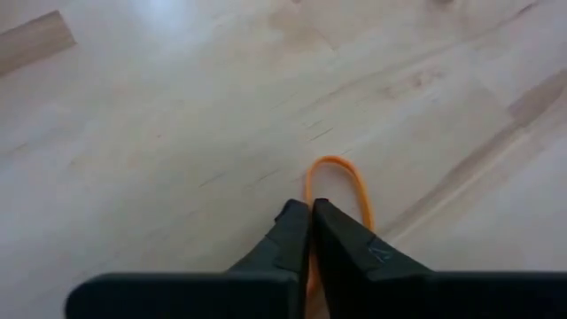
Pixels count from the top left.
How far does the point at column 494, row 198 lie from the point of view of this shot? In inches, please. approximately 3.9in
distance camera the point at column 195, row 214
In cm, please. approximately 9.9cm
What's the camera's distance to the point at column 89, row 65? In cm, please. approximately 11.2cm
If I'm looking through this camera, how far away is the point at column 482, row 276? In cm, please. approximately 3.5cm
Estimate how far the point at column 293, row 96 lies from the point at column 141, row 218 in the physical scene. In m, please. approximately 0.070m
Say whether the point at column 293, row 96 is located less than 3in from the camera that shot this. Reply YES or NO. NO
